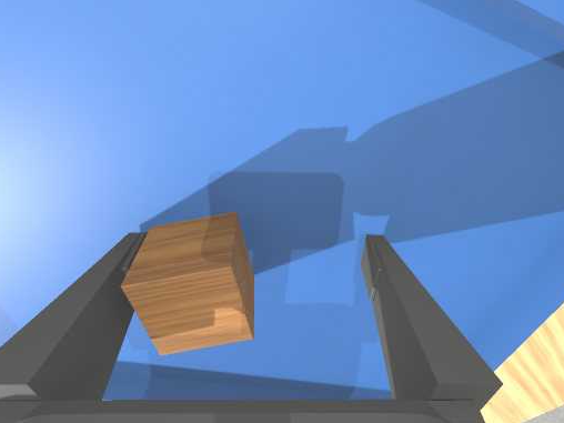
* **the tray seen at (281, 136) range from camera:** 11 cm
* **point (379, 225) observed depth:** 14 cm
* **point (483, 60) depth estimate:** 11 cm
